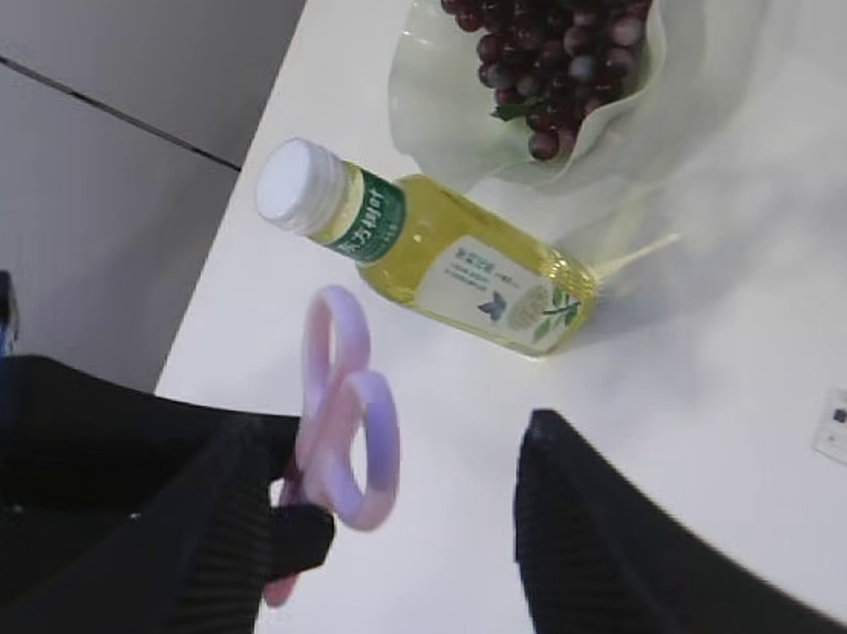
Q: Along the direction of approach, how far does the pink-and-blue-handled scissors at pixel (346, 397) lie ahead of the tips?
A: ~0.036m
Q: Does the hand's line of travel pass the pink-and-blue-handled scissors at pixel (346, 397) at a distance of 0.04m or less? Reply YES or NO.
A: YES
